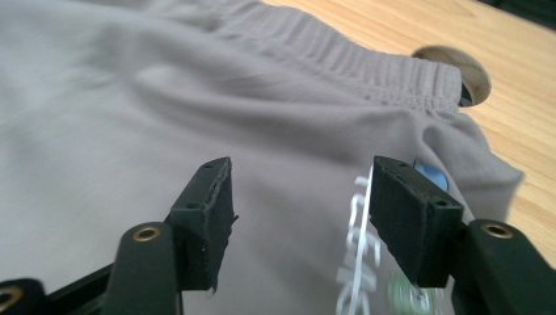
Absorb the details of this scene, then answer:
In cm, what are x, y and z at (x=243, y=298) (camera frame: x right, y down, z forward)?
(-1.2, 4.8, 9.6)

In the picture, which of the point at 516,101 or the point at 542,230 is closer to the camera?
the point at 542,230

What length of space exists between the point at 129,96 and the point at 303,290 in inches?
5.38

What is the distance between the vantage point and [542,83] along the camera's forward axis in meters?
0.178

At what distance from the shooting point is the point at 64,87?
0.519ft

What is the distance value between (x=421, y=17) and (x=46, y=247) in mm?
253

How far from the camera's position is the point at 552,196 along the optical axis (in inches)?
5.58

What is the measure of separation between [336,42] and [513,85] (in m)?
0.112

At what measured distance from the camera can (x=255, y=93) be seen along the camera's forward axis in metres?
0.159

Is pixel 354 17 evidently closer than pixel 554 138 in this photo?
No

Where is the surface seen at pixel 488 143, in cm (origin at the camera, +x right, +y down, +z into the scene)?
(11.5, -0.7, 15.4)

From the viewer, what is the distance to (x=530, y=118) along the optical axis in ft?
0.537

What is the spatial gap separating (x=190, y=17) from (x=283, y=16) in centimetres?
6.1

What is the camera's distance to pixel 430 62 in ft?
0.572

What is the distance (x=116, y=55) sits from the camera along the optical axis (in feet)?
0.556

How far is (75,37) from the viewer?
6.80 inches

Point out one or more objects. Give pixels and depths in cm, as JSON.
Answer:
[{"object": "ribbed waistband", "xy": [367, 67], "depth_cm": 17.5}, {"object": "desk", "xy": [467, 74], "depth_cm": 17.8}]

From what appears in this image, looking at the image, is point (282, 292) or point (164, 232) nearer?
point (164, 232)
